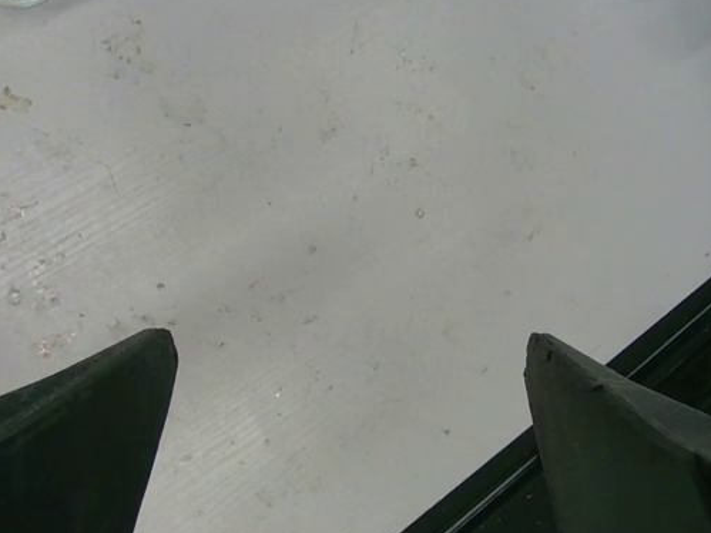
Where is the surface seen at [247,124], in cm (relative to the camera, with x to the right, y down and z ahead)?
(-6.6, -8.7, 38.1)

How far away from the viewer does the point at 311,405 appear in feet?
1.29

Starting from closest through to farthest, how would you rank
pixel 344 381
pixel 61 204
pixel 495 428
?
pixel 61 204 → pixel 344 381 → pixel 495 428

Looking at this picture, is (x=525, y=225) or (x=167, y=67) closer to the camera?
(x=167, y=67)

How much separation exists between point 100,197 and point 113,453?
0.27 meters

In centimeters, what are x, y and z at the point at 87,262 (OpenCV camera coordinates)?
(-15.1, -0.2, 35.1)

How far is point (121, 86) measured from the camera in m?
0.36

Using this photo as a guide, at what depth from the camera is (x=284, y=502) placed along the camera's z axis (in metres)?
0.39

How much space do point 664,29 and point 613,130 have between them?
10.0 cm

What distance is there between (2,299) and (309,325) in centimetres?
17.4

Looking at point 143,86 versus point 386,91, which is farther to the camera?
point 386,91

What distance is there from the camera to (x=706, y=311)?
500 millimetres

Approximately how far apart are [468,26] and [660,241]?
22.8cm

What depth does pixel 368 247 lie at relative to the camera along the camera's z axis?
0.41 metres

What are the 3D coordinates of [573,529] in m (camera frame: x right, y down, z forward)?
(0.041, 0.049, 0.113)

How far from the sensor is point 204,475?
0.37m

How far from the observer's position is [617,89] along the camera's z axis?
0.47 meters

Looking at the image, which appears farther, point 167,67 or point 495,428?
point 495,428

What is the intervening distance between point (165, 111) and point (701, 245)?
0.42m

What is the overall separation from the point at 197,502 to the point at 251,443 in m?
0.05

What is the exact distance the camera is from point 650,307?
0.48m

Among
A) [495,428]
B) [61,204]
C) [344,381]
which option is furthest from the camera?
[495,428]

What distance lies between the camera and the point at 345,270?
400mm
